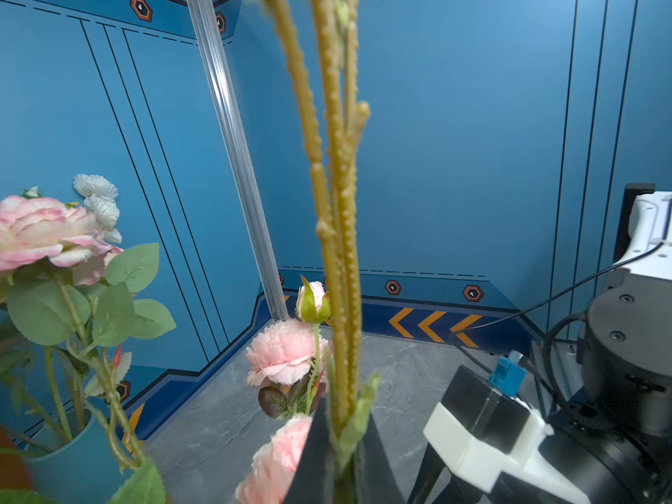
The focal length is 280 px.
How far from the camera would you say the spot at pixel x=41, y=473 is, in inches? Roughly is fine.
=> 13 inches
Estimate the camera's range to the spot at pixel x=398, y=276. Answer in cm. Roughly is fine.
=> 75 centimetres
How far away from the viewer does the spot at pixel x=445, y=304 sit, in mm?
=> 715 millimetres
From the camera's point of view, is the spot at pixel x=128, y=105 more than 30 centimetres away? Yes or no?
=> yes
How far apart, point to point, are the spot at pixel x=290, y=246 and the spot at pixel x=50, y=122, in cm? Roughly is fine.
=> 55 centimetres
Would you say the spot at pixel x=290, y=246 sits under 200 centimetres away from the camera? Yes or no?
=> yes
